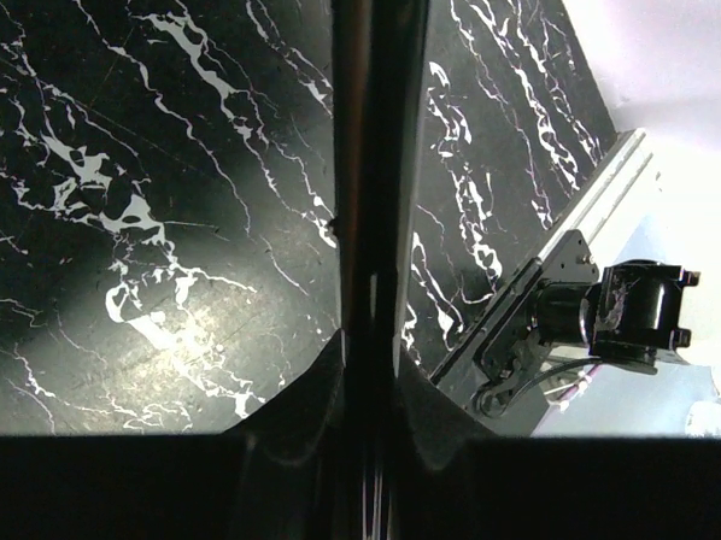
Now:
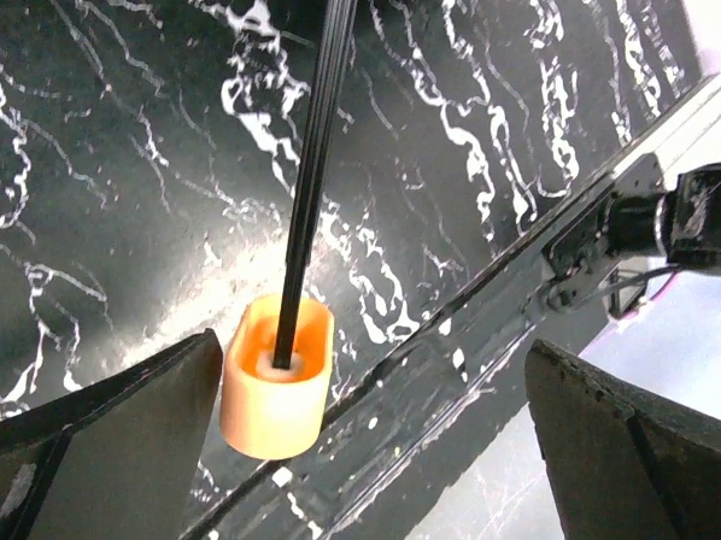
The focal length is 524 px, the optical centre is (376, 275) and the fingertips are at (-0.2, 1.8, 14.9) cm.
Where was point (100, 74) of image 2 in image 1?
out of view
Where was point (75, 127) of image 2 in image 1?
out of view
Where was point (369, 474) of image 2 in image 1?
out of view
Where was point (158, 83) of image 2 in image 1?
[32, 314]
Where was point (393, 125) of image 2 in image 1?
[301, 282]
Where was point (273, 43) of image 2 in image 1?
[157, 236]
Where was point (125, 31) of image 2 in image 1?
out of view
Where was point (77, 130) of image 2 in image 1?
out of view
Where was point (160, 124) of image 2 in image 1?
[40, 357]
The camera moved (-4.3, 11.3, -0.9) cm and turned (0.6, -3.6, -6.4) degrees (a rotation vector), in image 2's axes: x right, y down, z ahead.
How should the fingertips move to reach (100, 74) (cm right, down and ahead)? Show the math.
Match in image 1: out of view, so can't triangulate
Depth by eye ~ 27.8 cm
Right of the camera ~ -14.8 cm
Down from the camera ~ -10.8 cm
From the fingertips = (right, down, depth) - fingertips = (-14.8, -10.8, 27.8) - (-0.2, 1.8, 14.9) = (-14.6, -12.6, 12.9) cm
Between the fingers? no
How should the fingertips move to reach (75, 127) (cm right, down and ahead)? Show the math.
Match in image 1: out of view, so can't triangulate
Depth by eye ~ 27.3 cm
Right of the camera ~ -15.9 cm
Down from the camera ~ -7.8 cm
From the fingertips = (right, down, depth) - fingertips = (-15.9, -7.8, 27.3) - (-0.2, 1.8, 14.9) = (-15.7, -9.6, 12.4) cm
Between the fingers? no
